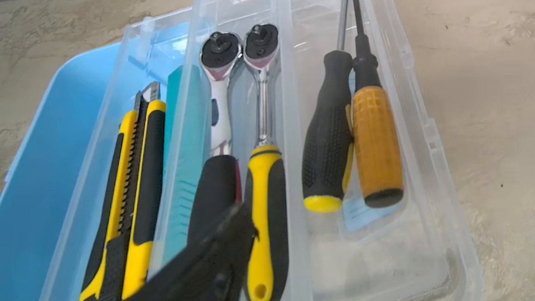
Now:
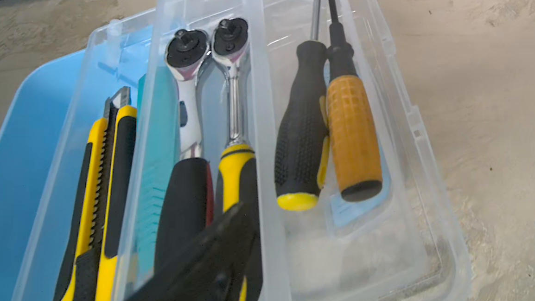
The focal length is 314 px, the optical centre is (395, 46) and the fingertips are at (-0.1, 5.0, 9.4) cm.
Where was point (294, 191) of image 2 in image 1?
[320, 194]
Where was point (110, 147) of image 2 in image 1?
[140, 138]
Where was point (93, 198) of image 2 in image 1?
[123, 187]
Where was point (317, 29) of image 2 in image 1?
[343, 39]
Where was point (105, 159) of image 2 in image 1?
[134, 150]
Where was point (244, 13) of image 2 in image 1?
[273, 18]
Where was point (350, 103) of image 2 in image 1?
[375, 113]
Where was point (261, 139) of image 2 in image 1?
[288, 141]
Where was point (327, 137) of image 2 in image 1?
[352, 144]
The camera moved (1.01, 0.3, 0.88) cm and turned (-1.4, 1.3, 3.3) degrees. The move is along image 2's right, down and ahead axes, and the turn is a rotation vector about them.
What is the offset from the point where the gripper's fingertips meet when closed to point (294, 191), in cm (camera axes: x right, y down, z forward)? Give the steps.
Match in image 1: (320, 194)
Lens distortion: small
With the camera's turn undone = (320, 194) rotated by (1.4, -1.3, -3.3) degrees = (322, 190)
Parallax in x = 322 - 294 = 28 px
Pixels from centre = 322 - 395 = -73 px
Depth = (focal length × move right - pixels from centre × move ahead) / parallax = (314 × 1.01 - (-73) × 0.88) / 28 = (317.14 - (-64.24)) / 28 = 381.38 / 28 = 13.6 cm
Right of the camera ≈ -4.4 cm
Down from the camera ≈ 5.9 cm
Offset = (right, down, depth) - fingertips = (-4.4, 5.9, 13.6) - (-0.1, 5.0, 9.4) = (-4.3, 0.9, 4.2) cm
Would the fingertips close on that exact spot? no
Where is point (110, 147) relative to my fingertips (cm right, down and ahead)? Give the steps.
Match in image 1: (140, 138)
Lens distortion: small
With the camera's turn undone = (140, 138) rotated by (1.4, -1.3, -3.3) degrees = (136, 146)
Parallax in x = 136 - 110 = 26 px
Pixels from centre = 136 - 395 = -259 px
Depth = (focal length × move right - pixels from centre × move ahead) / parallax = (314 × 1.01 - (-259) × 0.88) / 26 = (317.14 - (-227.92)) / 26 = 545.06 / 26 = 21.0 cm
Right of the camera ≈ -19.1 cm
Down from the camera ≈ 6.3 cm
Offset = (right, down, depth) - fingertips = (-19.1, 6.3, 21.0) - (-0.1, 5.0, 9.4) = (-19.0, 1.3, 11.6) cm
Would the fingertips close on that exact spot? no
